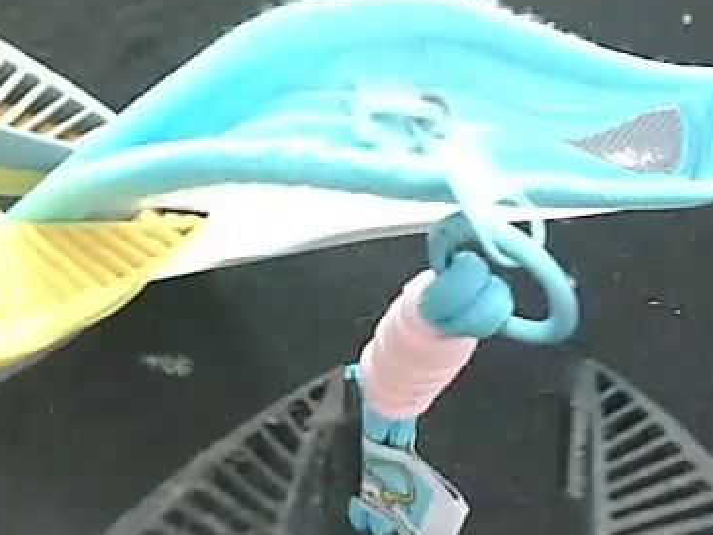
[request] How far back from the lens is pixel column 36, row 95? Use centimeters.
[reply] 16.7 cm.
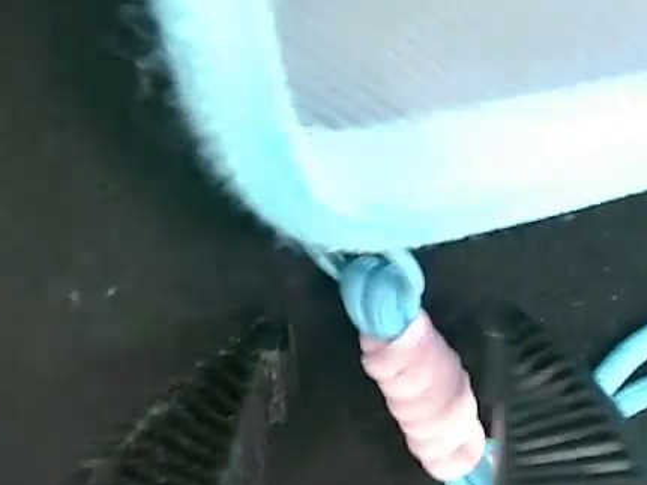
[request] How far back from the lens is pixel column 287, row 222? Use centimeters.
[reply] 10.0 cm.
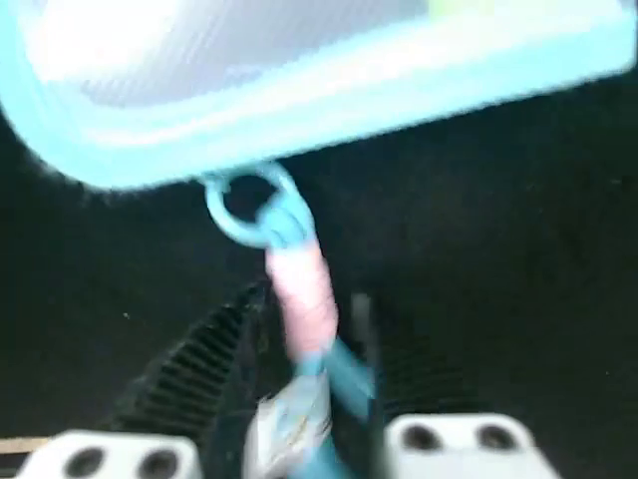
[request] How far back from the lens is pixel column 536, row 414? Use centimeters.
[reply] 16.0 cm.
